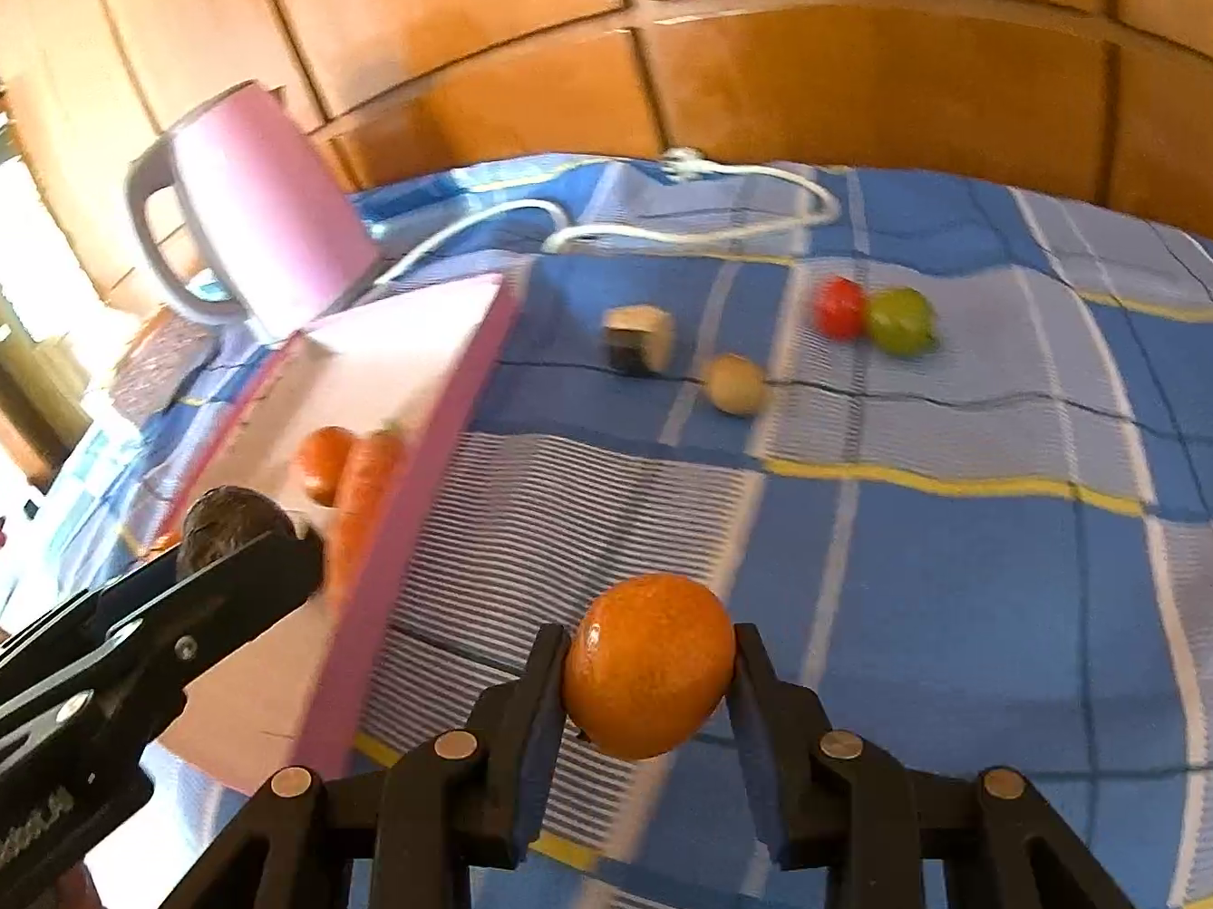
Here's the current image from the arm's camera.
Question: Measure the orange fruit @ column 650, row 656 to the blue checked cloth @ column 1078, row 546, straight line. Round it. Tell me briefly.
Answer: Somewhere around 17 cm.

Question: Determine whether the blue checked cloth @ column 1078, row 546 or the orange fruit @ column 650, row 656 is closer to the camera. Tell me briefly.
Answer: The orange fruit, I think.

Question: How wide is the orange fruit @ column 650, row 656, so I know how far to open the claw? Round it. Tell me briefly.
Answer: I'd say 3 cm.

